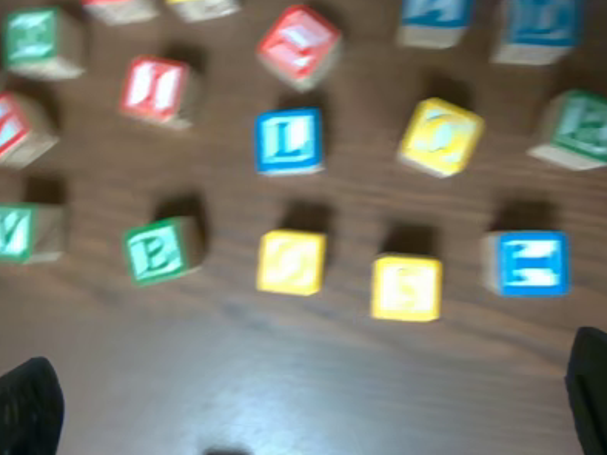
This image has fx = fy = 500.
Would a 6 centimetres gap between the fingers be wide enough for the yellow cube at (407, 275)? (yes/no) -> Yes.
In which horizontal direction must the yellow cube at (407, 275) be translated to be centred in the frame? -> Left.
